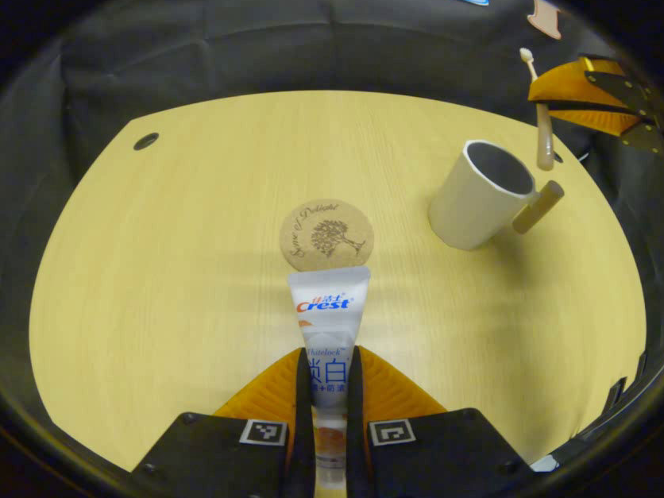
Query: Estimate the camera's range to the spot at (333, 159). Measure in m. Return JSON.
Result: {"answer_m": 0.355}
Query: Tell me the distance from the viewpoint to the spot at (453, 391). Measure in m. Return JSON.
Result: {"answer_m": 0.198}
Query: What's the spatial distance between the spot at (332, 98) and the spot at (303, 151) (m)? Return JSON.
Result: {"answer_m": 0.228}
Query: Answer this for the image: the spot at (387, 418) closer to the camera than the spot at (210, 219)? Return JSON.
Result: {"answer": true}
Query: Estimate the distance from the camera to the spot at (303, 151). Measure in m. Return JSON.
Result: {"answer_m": 0.363}
